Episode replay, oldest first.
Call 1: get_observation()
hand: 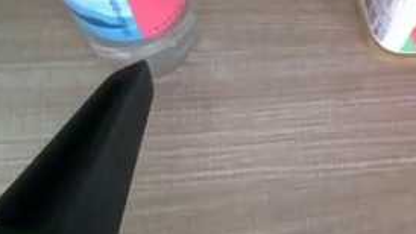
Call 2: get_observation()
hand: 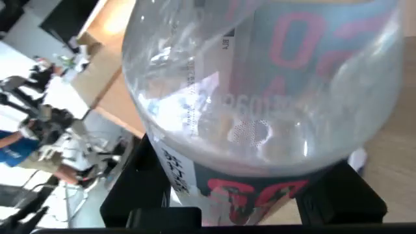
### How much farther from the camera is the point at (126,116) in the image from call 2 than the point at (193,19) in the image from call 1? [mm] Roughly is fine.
570 mm

